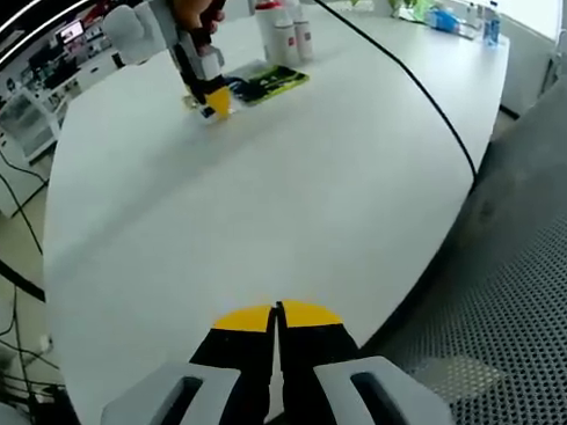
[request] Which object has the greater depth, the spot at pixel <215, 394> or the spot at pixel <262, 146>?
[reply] The spot at pixel <262, 146>
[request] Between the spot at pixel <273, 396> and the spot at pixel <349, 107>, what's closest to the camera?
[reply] The spot at pixel <273, 396>
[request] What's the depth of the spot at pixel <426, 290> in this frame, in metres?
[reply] About 0.15 metres
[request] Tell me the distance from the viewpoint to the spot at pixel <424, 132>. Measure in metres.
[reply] About 0.25 metres
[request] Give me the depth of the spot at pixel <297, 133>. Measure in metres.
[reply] About 0.27 metres
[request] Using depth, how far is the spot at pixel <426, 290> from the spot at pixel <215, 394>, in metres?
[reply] About 0.16 metres
